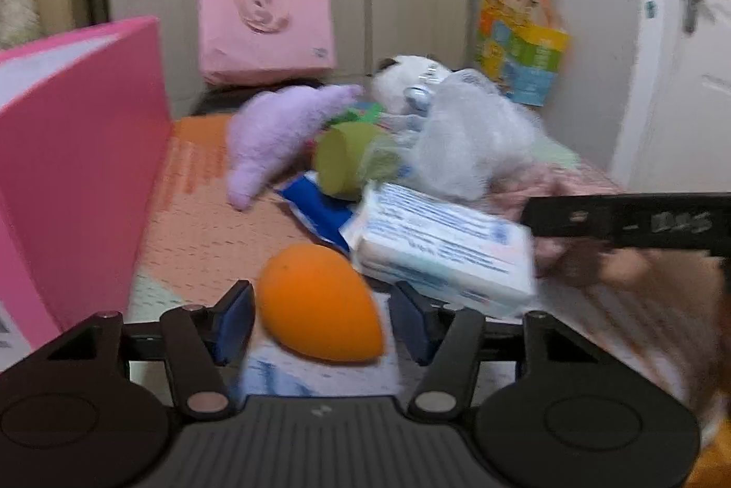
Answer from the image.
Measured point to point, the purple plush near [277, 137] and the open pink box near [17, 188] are 168 mm apart.
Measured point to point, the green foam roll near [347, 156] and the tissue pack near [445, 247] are 62 mm apart.
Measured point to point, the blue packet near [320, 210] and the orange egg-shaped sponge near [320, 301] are 80 mm apart.
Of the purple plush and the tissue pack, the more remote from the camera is the purple plush.
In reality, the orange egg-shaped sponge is 42 mm wide.
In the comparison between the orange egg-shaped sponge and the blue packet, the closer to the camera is the orange egg-shaped sponge.
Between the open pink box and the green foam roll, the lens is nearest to the open pink box.
